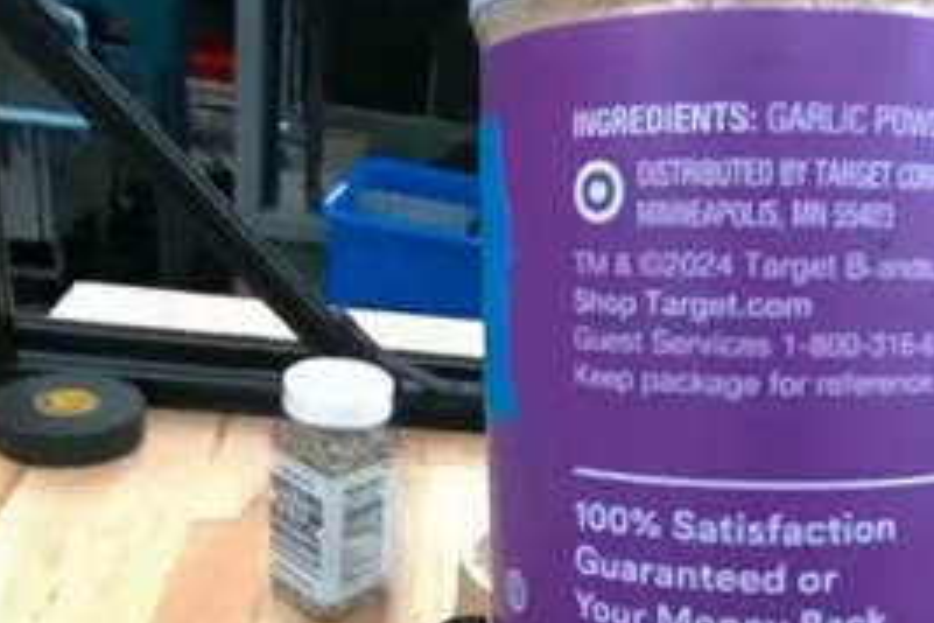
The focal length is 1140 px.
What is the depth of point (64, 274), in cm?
258.9
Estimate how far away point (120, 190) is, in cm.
263.8
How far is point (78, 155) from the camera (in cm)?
251.4
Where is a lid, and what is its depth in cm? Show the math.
Location: (334, 386)
Opposite edges: (285, 393), (393, 393)
Size in pixels = 393 − 285 = 108 px
Actual size ≈ 4.4 cm
Depth = focal length × actual size ÷ size in pixels = 1140 × 4.4 ÷ 108 = 46.4 cm
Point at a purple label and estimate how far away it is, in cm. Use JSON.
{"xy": [760, 166], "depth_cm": 7.9}
